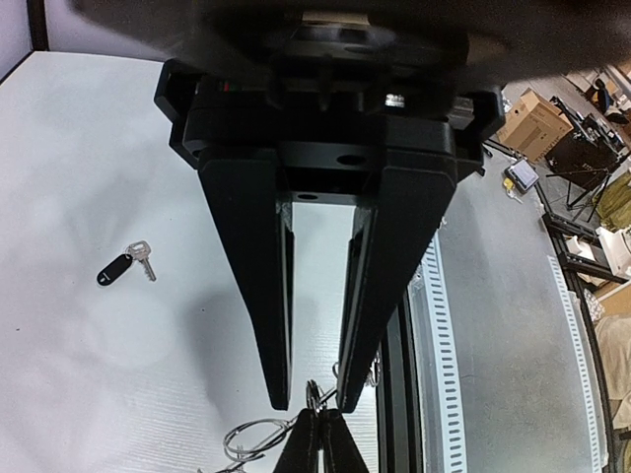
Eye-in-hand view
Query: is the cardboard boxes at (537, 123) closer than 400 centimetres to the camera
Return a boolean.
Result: true
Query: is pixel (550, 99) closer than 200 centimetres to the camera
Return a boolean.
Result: false
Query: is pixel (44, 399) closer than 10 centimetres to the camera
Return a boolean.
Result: false
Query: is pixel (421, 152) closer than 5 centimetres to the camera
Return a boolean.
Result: false
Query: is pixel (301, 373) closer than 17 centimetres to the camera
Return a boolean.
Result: false
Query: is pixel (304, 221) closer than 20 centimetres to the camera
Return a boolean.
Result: false
